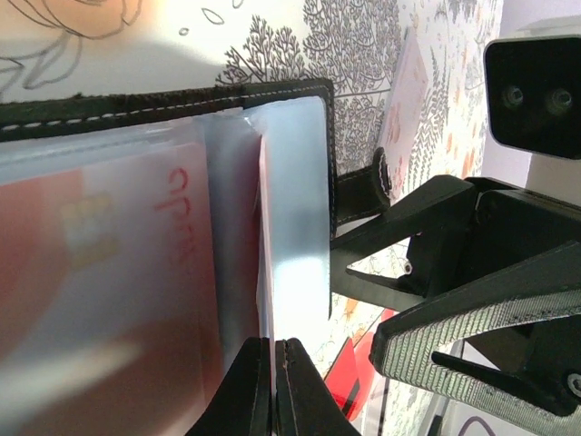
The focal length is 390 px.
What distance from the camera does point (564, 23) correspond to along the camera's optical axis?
0.459 ft

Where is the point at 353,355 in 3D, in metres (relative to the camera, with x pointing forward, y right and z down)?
(0.227, 0.036, 0.079)

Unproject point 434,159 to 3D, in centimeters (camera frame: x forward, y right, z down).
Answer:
(32.3, 11.5, -4.7)

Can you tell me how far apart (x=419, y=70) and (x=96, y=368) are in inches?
9.44

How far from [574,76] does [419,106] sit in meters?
0.133

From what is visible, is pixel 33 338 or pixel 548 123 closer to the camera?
pixel 33 338

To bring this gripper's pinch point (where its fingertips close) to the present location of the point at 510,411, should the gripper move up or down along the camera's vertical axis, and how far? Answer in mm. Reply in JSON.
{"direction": "down", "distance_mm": 25}

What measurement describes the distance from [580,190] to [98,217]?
0.555 feet

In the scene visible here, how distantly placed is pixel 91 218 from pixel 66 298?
1.4cm

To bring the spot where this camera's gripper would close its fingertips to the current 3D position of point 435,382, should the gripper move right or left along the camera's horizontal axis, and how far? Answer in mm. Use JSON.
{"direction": "right", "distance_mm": 46}

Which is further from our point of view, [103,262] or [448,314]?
[448,314]

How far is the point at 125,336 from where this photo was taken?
76 mm

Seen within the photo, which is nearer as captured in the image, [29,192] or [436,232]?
[29,192]

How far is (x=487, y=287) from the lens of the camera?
115 mm

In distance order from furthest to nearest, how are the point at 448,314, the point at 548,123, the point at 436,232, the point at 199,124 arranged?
1. the point at 436,232
2. the point at 548,123
3. the point at 448,314
4. the point at 199,124

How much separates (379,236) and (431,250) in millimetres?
34

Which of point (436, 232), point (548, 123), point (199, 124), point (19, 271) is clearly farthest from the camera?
point (436, 232)

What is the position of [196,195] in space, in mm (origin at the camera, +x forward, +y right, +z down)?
(89, -22, -5)

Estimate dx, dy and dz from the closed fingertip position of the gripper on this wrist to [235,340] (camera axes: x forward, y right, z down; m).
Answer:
(0.013, -0.011, 0.000)

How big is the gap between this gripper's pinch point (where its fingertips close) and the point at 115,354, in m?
0.037

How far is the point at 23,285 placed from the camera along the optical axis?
59 mm

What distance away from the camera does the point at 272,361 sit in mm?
82

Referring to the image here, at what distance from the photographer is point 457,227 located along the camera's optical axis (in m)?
0.172

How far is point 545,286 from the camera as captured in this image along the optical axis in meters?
0.111

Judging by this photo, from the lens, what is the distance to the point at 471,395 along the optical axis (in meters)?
0.121

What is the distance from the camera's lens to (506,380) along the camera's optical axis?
12.8 centimetres

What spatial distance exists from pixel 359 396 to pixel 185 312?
189mm
